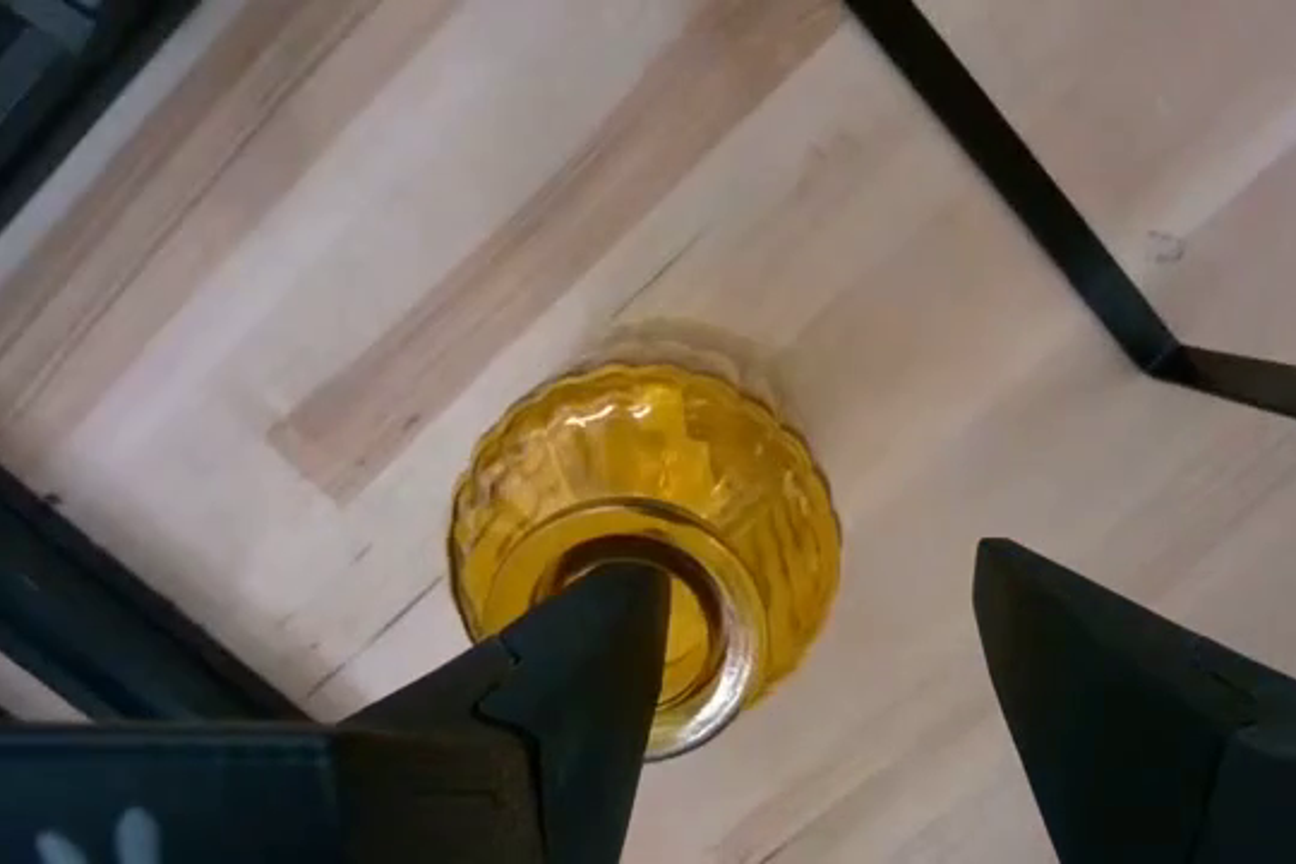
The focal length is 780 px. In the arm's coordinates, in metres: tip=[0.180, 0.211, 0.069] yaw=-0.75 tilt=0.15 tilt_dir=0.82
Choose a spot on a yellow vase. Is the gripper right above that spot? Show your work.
Yellow vase: pixel (644, 541)
Going straight down, the gripper lands at: (805, 449)
Gap right in the image ≈ -0.027 m
Gap up in the image ≈ 0.005 m, after correcting for the viewing angle (in raw pixels, the point is below the landing spot)
Image right, in the arm's axes = (cos(yaw), sin(yaw)) = (cos(-0.75), sin(-0.75)) = (0.732, -0.682)
Image up, in the arm's axes = (-sin(yaw), cos(yaw)) = (0.682, 0.732)
Move = gap right × image right + gap up × image up = -0.027 × (0.732, -0.682) + 0.005 × (0.682, 0.732) = (-0.016, 0.022) m
Target = tip + move = (0.180, 0.211) + (-0.016, 0.022) = (0.164, 0.233) m
Length of the move = √((-0.016)² + 0.022²) = 0.027 m
Lined up (within 0.02 m)? 0.027 ≥ 0.02, so no
